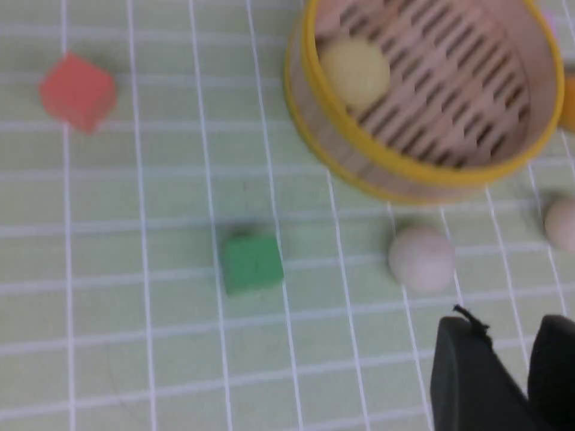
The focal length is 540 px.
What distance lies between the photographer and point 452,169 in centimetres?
42.5

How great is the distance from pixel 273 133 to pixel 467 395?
357 millimetres

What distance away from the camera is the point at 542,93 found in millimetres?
448

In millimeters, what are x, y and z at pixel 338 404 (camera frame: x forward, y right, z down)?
(379, 36, 133)

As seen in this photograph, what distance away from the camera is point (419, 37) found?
0.467m

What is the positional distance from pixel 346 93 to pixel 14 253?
24.7 centimetres

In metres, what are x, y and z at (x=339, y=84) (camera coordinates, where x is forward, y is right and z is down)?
(0.386, 0.037, -0.094)

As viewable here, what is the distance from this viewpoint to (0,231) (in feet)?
1.162

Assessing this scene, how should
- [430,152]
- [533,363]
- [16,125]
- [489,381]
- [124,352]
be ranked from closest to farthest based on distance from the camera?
1. [489,381]
2. [533,363]
3. [124,352]
4. [16,125]
5. [430,152]

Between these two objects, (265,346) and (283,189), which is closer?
(265,346)

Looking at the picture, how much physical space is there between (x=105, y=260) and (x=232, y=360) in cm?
10.9

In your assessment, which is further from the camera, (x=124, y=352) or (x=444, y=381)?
(x=124, y=352)

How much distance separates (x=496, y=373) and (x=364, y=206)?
0.343 m

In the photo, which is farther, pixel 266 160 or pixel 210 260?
pixel 266 160

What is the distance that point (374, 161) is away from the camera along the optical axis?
1.260 feet

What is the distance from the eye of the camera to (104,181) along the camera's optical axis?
0.382 metres

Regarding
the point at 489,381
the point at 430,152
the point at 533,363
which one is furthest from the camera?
the point at 430,152

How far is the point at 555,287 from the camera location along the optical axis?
45.8 cm

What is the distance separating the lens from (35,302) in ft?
1.138

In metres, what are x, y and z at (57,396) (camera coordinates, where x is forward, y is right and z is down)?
(0.334, -0.141, 0.111)

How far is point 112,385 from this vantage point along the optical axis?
344 millimetres

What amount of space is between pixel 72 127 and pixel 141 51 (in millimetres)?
82

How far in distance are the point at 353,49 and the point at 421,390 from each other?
0.840ft
